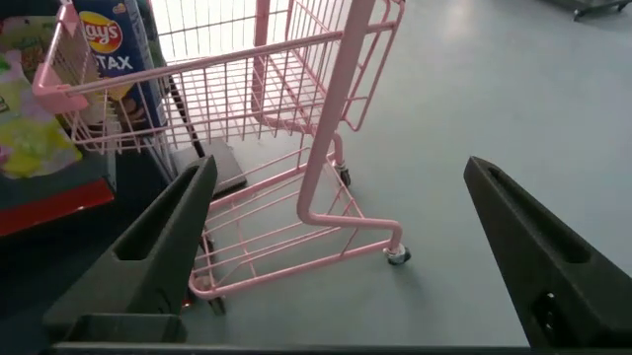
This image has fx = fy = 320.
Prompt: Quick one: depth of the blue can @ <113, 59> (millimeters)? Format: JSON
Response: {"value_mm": 405}

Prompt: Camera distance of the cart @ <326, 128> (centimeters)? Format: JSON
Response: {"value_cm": 50.3}

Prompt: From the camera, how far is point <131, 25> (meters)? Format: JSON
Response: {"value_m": 0.390}

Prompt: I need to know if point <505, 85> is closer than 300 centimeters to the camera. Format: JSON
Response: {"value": true}

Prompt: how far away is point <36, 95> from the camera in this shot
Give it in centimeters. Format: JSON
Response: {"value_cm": 36.9}

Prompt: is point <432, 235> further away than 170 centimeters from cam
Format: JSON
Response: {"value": false}

